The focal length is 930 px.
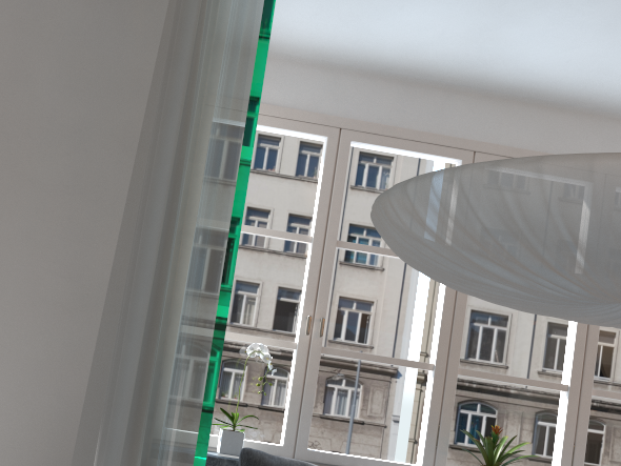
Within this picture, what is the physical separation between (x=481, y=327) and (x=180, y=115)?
5401 cm

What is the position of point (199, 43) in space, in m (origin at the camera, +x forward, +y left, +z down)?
(1.94, 0.23, -0.39)

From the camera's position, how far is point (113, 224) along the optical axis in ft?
11.5

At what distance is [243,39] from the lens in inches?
37.7

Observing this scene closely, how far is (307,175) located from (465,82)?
2237 inches

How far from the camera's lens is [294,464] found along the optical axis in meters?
3.85

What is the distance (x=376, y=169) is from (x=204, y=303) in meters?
60.0

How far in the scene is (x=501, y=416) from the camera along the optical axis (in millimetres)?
52885

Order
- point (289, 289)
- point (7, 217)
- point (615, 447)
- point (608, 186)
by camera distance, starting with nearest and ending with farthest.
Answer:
point (608, 186)
point (7, 217)
point (615, 447)
point (289, 289)

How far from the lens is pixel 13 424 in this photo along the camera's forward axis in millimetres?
3329

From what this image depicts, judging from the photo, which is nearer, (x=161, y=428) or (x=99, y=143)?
(x=161, y=428)

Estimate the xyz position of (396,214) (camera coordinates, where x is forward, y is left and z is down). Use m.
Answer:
(2.18, -0.20, -0.04)

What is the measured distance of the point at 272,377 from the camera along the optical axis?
194 ft

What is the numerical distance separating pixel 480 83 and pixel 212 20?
1.63m

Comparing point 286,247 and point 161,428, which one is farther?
point 286,247

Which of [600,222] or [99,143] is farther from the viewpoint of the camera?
[99,143]

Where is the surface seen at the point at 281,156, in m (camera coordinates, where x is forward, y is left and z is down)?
(62.05, 1.95, -5.04)

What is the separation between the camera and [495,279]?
2.21 m

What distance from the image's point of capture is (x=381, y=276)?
59.1 m

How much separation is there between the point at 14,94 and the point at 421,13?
5.63ft

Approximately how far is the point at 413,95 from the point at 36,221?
2.15 meters

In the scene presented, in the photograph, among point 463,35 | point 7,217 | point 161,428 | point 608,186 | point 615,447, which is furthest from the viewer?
point 615,447

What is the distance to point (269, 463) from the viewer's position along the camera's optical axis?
3.81 metres
